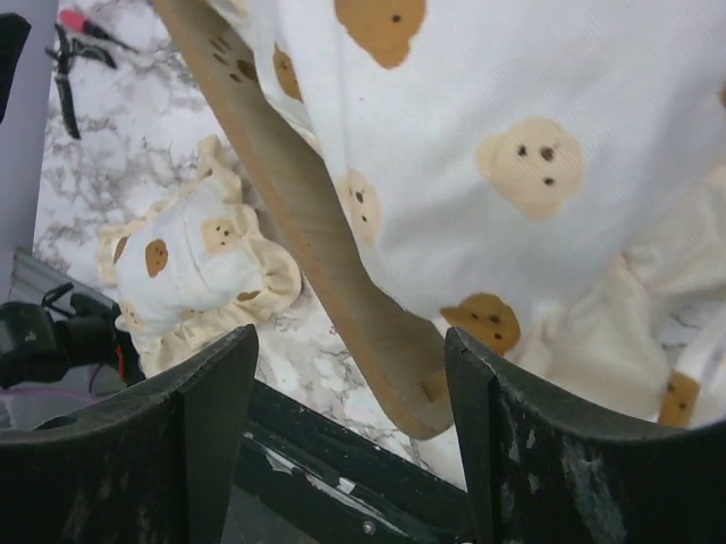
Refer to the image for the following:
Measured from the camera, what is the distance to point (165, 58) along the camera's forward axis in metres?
0.527

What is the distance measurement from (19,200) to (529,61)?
0.824 meters

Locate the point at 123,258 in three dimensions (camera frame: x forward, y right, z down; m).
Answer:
(0.480, -0.265, -0.018)

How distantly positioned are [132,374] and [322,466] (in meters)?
0.302

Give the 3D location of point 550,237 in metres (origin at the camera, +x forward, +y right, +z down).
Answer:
(0.177, 0.074, -0.015)

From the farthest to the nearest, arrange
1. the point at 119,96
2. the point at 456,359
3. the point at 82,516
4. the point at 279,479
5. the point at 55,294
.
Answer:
the point at 55,294, the point at 119,96, the point at 279,479, the point at 456,359, the point at 82,516

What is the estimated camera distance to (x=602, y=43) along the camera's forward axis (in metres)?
0.143

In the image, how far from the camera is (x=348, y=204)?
216mm

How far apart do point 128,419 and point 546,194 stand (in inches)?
6.02

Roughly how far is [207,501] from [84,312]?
2.053 ft

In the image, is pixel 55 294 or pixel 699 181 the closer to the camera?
pixel 699 181

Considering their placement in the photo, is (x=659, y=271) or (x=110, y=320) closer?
(x=659, y=271)

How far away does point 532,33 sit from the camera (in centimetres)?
14.9

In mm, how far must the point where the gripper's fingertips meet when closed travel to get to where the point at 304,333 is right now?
297

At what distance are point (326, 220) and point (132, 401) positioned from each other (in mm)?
198

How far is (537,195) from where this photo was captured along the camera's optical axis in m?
0.169

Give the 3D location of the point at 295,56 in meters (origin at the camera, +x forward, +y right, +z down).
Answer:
(0.197, -0.032, -0.098)

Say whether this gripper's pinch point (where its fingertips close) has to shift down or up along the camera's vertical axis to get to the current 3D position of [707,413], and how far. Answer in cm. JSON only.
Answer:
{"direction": "down", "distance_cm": 4.1}

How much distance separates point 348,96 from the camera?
7.40 inches

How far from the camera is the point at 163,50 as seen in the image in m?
0.528

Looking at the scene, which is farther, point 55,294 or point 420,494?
point 55,294

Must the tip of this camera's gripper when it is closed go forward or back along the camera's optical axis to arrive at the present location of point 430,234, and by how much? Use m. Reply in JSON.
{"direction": "forward", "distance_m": 0.044}

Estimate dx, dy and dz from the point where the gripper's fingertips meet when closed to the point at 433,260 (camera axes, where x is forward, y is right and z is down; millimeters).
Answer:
(50, 36, -26)

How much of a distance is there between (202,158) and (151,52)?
210mm

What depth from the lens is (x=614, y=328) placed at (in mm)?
200

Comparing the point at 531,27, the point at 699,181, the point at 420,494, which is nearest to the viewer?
the point at 531,27

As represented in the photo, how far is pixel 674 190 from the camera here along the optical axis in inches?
6.55
